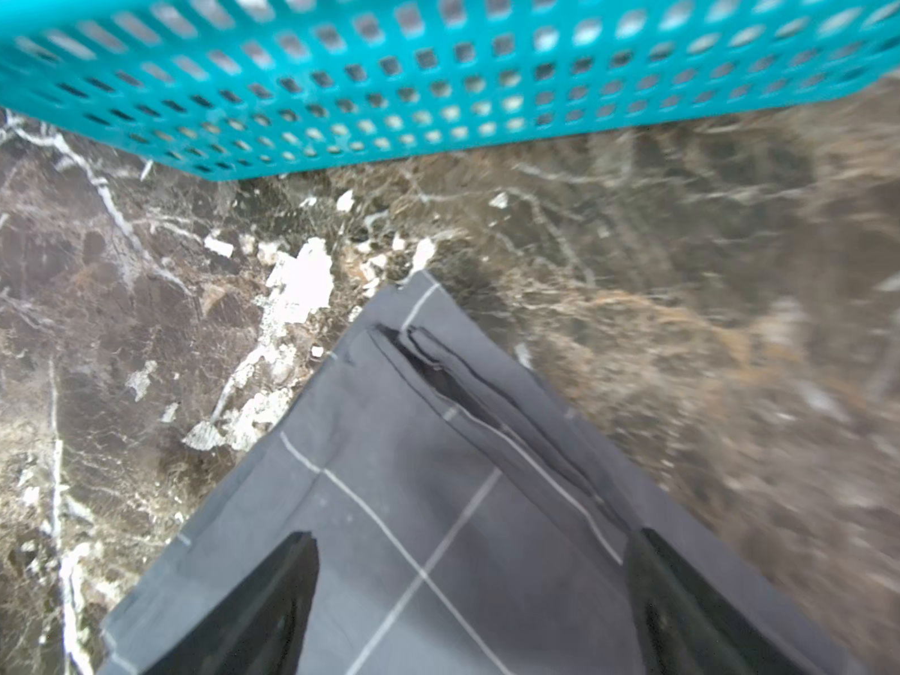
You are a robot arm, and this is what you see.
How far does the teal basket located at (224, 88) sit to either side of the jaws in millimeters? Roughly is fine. Left: 75 mm.
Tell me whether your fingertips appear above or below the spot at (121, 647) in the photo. Above.
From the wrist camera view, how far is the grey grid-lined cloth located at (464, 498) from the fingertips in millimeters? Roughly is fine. 44 mm.
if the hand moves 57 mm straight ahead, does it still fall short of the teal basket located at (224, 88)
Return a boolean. True
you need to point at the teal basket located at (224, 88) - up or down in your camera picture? Up.
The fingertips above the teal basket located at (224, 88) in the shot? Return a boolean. False.
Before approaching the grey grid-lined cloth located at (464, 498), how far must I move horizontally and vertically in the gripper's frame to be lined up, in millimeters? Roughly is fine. Left: 1 mm, down: 23 mm.
